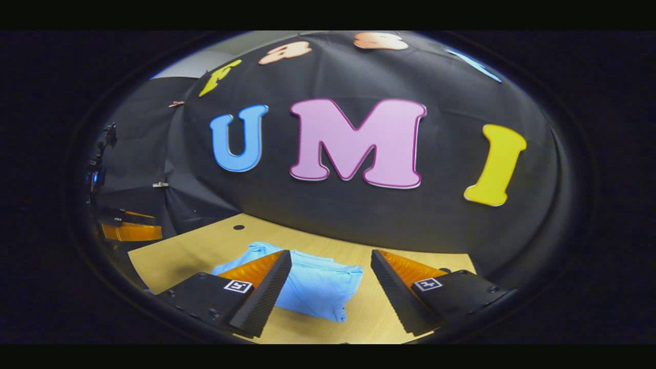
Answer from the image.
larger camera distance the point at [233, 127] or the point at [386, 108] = the point at [233, 127]
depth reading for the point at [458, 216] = 38.3 centimeters
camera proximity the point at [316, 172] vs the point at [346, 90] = the point at [346, 90]
